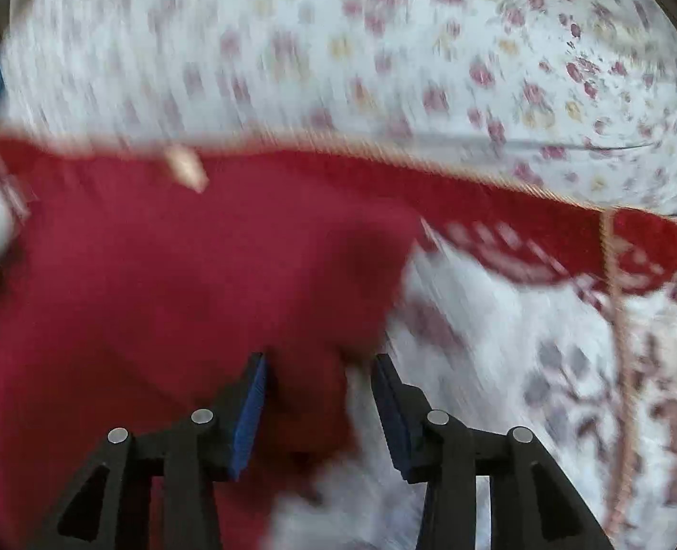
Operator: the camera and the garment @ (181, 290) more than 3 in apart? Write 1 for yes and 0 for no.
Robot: 1
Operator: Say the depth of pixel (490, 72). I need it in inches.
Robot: 8.3 in
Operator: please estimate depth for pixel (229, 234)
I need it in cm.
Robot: 19.8 cm
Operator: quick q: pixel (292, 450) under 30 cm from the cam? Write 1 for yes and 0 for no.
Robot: 1
